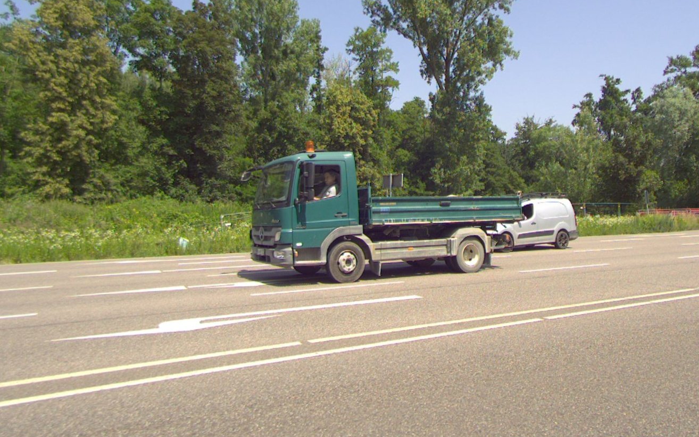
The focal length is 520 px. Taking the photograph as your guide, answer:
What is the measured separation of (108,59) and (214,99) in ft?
21.0

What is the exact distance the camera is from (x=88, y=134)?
29234 mm

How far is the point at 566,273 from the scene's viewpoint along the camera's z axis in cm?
1015

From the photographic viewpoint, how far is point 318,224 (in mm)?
10114

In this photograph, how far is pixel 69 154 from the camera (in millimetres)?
28735

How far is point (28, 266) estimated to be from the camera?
47.3ft

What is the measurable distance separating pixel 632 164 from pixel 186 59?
33.8 metres

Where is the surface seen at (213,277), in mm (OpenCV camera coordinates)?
(-2810, 1156, 11184)

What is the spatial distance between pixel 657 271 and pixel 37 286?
1194cm

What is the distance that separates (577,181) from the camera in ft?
143

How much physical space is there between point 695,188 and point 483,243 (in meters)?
53.0

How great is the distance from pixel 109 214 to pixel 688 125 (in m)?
54.7

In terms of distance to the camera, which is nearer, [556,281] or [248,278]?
[556,281]

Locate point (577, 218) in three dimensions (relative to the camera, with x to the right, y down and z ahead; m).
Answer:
(8.42, 0.00, 18.96)

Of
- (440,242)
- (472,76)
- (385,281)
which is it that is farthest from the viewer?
(472,76)

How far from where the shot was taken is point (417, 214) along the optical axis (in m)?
10.9

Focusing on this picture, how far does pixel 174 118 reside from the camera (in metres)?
34.2

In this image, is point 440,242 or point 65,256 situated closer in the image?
point 440,242

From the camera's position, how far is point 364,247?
10.5 meters

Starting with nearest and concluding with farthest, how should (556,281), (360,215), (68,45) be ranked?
(556,281) → (360,215) → (68,45)

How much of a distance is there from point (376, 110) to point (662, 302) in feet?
165

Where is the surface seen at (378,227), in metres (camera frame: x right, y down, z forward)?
(0.58, 0.15, 10.48)

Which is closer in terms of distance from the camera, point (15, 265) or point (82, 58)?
point (15, 265)
